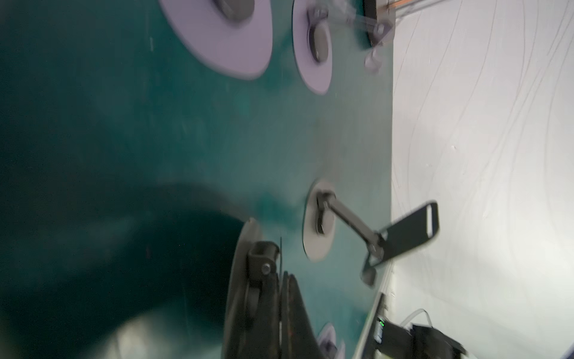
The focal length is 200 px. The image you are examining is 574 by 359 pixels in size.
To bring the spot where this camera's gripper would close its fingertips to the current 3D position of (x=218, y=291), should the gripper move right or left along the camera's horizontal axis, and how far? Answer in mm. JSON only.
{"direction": "left", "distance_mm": 38}

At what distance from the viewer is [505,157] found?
52.1 cm

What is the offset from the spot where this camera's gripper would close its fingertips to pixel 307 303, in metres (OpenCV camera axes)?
(0.025, 0.075, 0.111)

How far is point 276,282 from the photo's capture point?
86mm

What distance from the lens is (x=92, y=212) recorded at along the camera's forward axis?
7.2cm

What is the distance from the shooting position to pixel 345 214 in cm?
20.5

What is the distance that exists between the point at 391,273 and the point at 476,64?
2.029 ft

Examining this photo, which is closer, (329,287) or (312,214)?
(312,214)

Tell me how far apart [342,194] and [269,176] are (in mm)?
158

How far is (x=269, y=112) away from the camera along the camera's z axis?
149mm

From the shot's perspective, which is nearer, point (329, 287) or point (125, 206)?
point (125, 206)

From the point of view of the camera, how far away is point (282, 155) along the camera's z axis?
0.164 meters

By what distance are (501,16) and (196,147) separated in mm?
784

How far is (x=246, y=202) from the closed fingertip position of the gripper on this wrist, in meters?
0.055

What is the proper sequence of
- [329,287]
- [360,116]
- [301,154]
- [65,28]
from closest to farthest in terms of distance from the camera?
[65,28]
[301,154]
[329,287]
[360,116]

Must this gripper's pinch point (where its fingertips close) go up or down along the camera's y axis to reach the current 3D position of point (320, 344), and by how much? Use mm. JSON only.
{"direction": "down", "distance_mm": 130}

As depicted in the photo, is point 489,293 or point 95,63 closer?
point 95,63

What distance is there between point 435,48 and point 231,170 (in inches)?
28.58

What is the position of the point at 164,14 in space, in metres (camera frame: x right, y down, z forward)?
(-0.053, -0.065, 0.088)

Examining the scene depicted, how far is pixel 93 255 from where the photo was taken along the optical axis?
0.073 m

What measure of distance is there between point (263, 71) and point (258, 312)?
134 millimetres

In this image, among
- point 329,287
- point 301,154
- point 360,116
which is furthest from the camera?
point 360,116

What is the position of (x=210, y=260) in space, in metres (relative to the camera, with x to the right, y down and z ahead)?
(-0.041, 0.045, 0.112)

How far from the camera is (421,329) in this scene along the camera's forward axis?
1.383 ft

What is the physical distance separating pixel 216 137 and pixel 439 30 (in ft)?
2.443

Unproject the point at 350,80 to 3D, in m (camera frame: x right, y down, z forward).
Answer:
(0.096, -0.125, 0.290)

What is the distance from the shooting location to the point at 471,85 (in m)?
0.540
